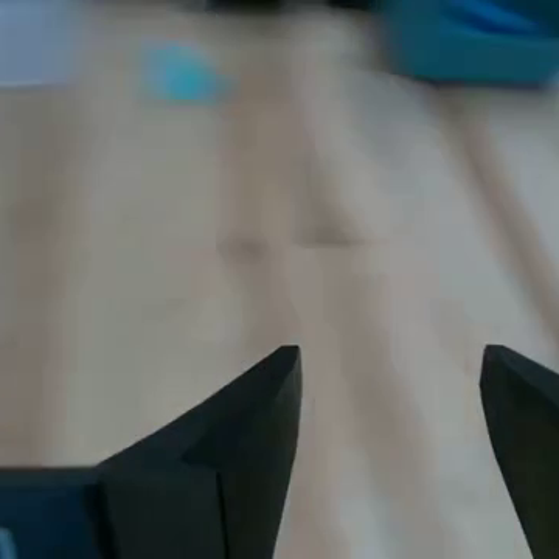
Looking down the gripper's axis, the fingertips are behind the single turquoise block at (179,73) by 12.5 inches.
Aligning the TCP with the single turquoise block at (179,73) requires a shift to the left.
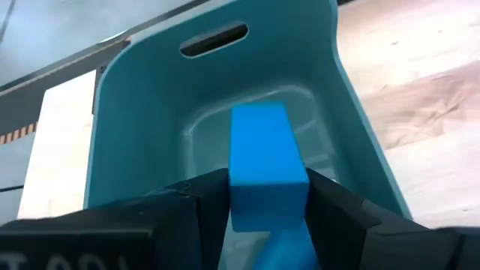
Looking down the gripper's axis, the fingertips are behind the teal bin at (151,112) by 3.1 inches.
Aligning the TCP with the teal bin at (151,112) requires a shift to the left.
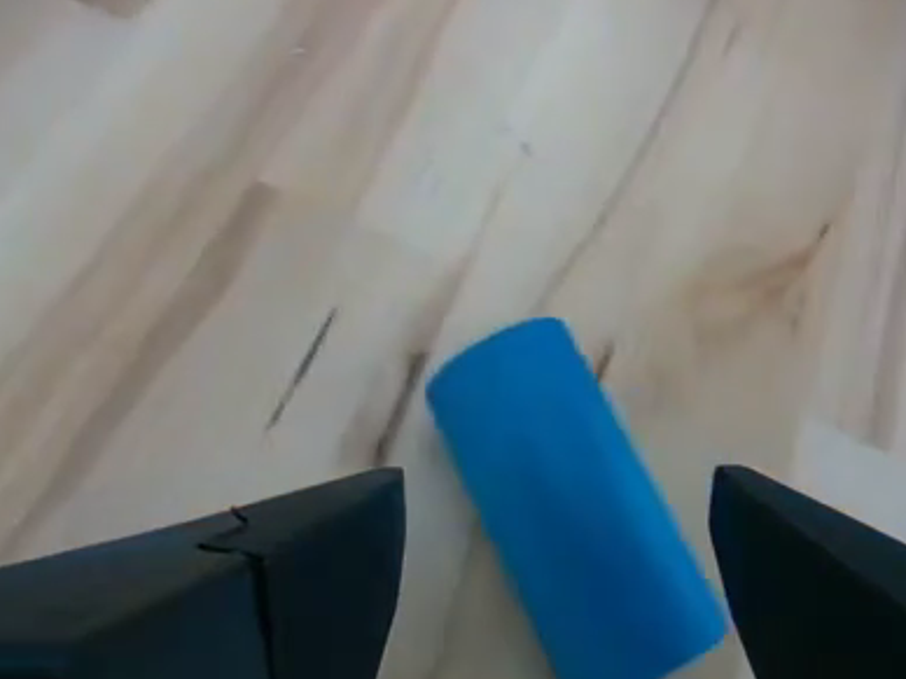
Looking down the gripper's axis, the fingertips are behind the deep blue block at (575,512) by 0.5 inches.
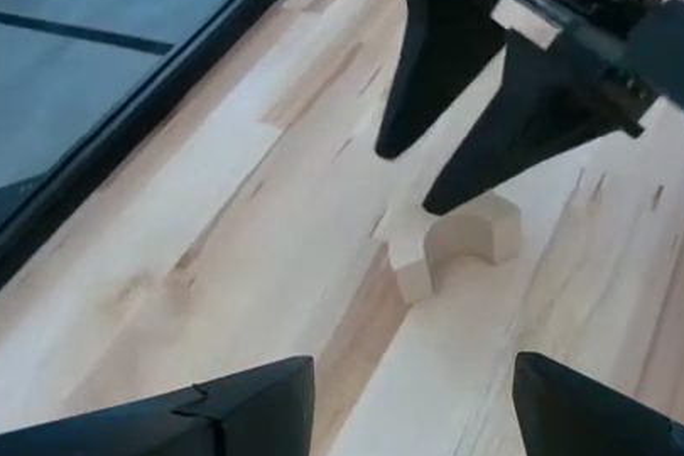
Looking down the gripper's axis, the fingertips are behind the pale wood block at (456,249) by 6.2 inches.
